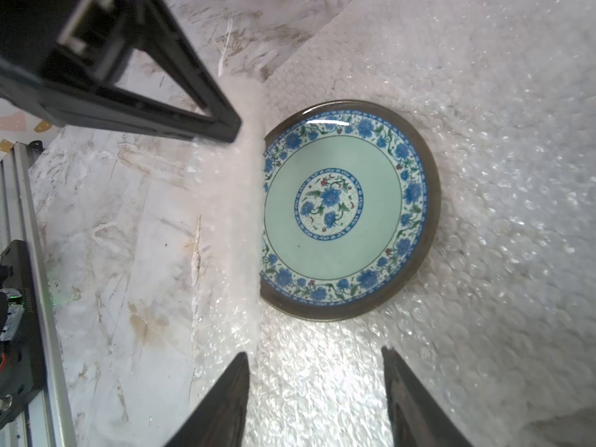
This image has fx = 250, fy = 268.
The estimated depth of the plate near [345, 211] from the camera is 0.185 metres.
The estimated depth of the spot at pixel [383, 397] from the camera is 0.146 metres.
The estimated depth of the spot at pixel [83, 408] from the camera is 0.244 metres.
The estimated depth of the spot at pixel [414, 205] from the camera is 0.156 metres.
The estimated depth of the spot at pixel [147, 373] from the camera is 0.224 metres.
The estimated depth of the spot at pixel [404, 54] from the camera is 0.201 metres.
